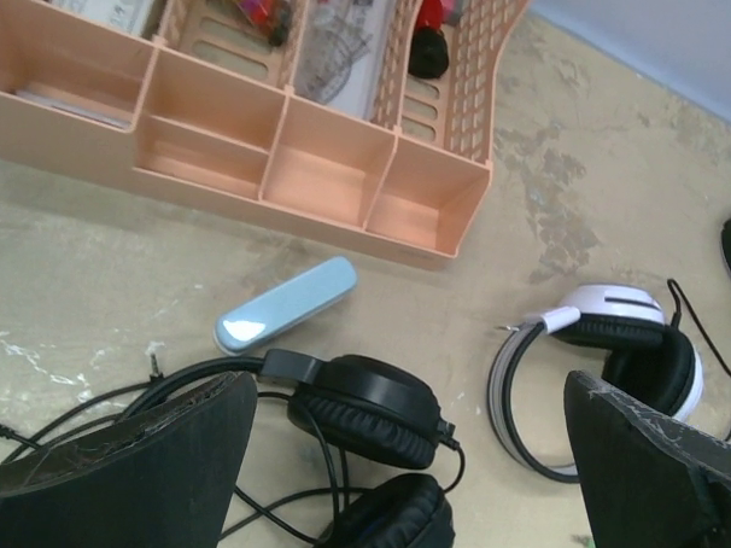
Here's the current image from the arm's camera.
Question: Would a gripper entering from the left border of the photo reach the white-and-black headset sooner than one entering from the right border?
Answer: No.

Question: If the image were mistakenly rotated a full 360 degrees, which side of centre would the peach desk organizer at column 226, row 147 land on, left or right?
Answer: Left.

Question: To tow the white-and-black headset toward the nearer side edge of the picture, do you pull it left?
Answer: No.

